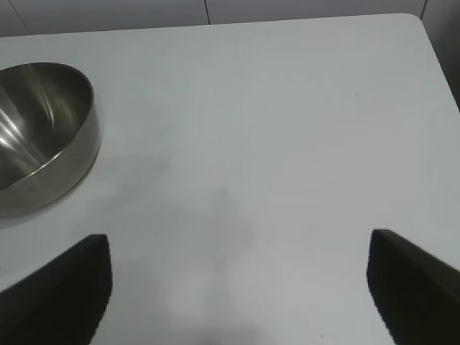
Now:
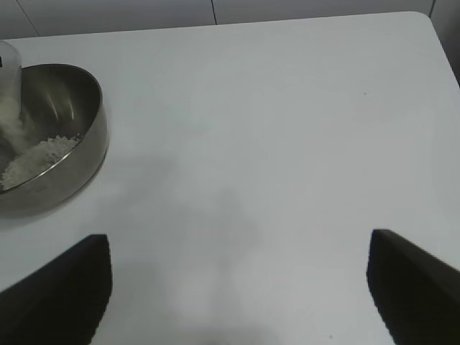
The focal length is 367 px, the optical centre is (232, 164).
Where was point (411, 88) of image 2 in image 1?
[403, 86]
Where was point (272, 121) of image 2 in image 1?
[265, 120]
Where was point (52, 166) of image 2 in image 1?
[42, 166]
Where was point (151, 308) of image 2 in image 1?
[144, 309]
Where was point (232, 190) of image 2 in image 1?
[226, 189]
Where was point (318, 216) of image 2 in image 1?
[312, 215]
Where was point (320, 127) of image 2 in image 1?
[314, 126]
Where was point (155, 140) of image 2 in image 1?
[148, 140]
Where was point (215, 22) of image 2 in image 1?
[209, 22]
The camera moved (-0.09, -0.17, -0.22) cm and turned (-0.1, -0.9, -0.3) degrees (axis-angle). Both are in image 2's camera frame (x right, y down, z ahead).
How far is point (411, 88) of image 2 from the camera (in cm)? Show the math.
Same point in image 1: (403, 86)
Lens distortion: small
Corrected for the turn = (403, 86) rotated by (0.1, 0.9, 0.3) degrees = (411, 86)
Parallax in y = 86 − 88 = -2 px, too small to triangulate
Estimated depth ≈ 50.0 cm
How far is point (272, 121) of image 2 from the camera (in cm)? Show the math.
Same point in image 1: (265, 120)
Lens distortion: small
Corrected for the turn = (265, 120) rotated by (0.1, 0.9, 0.3) degrees = (271, 119)
Parallax in y = 119 − 121 = -2 px, too small to triangulate
Estimated depth ≈ 48.8 cm
